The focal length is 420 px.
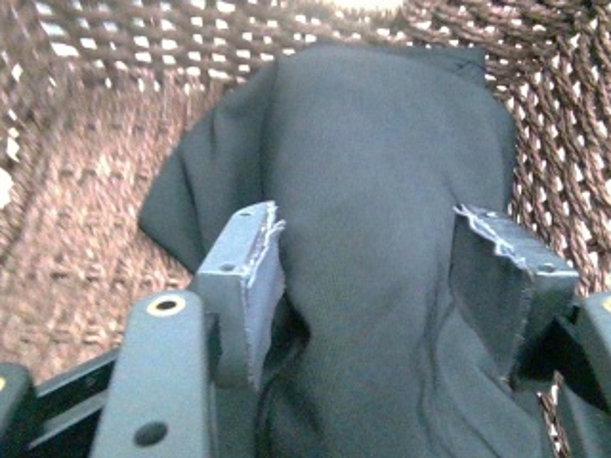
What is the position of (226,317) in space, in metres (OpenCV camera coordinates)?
(-0.015, 0.017, 0.078)

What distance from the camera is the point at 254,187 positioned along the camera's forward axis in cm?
17.0

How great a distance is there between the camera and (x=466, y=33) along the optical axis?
0.644 feet

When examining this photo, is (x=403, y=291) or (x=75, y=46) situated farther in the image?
(x=75, y=46)

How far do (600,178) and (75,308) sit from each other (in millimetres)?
226

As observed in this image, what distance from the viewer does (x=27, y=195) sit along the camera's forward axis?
187 millimetres

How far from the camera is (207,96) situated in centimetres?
22.7

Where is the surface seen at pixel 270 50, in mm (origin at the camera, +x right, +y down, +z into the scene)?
(-18, -90, 209)

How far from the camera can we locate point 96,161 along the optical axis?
199 millimetres

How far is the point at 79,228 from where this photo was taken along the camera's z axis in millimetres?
186

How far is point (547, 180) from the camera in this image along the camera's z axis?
19.6cm

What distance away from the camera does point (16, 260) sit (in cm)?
17.8

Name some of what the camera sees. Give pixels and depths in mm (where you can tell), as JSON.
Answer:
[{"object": "basket wall", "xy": [63, 237], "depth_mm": 184}, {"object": "cloth", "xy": [379, 123]}]

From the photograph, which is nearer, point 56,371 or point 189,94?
point 56,371

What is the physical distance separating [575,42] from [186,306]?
0.694 feet

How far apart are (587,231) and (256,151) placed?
14.6 centimetres

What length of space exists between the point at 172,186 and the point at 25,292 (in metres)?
0.07
